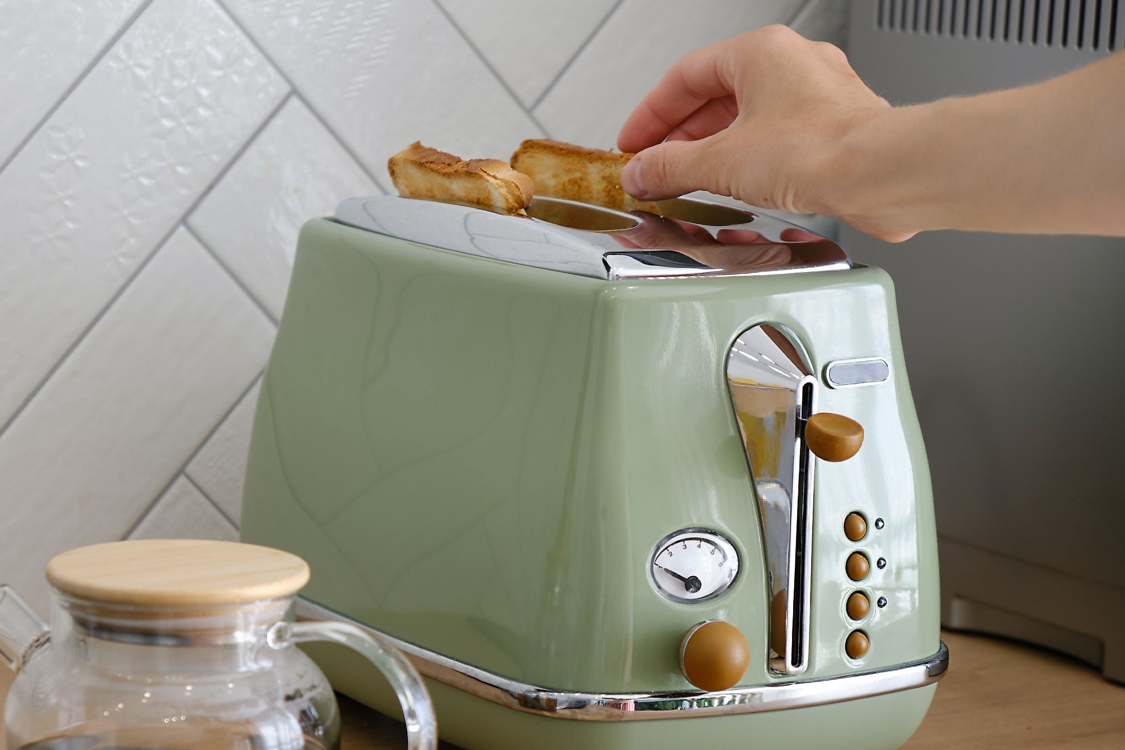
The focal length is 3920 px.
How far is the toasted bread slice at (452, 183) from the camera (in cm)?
158.8
